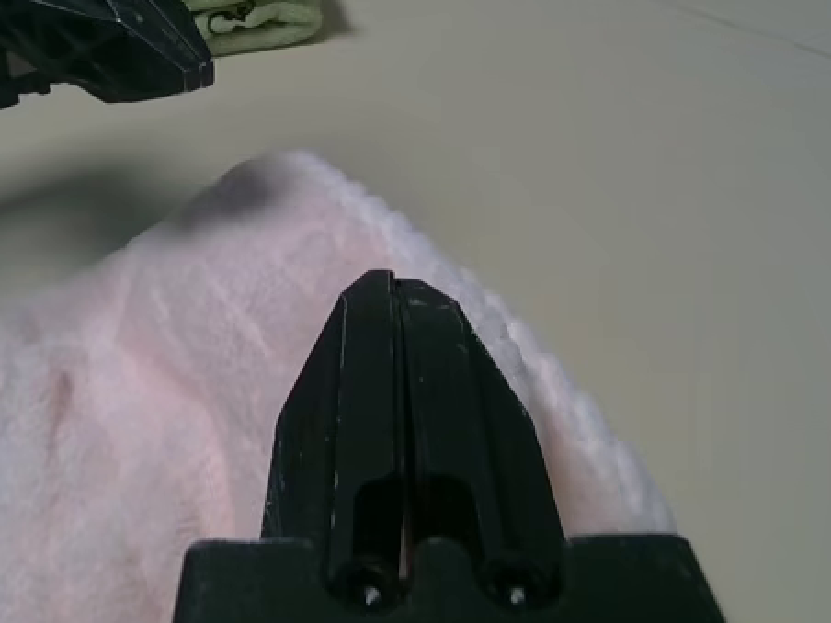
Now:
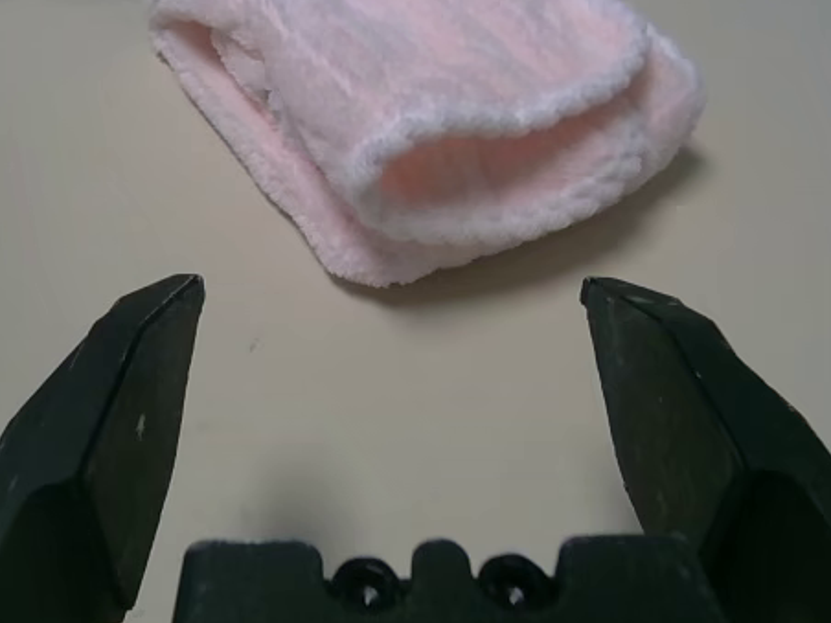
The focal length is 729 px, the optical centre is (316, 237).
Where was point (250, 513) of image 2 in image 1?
out of view
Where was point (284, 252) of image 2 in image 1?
out of view
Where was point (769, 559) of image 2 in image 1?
on the gripper
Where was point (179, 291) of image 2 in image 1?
on the gripper
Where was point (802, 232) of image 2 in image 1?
out of view
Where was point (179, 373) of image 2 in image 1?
on the gripper
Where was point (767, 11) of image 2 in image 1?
[759, 287]
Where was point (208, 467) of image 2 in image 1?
out of view
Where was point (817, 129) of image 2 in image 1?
out of view
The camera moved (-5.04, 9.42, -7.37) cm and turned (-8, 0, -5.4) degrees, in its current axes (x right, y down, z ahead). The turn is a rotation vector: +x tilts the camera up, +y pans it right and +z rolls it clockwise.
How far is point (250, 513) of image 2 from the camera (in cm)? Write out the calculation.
Same point in image 1: out of view, so can't triangulate
Depth ≈ 15.5 cm
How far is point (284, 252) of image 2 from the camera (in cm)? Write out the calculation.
Same point in image 1: out of view, so can't triangulate
Depth ≈ 21.0 cm
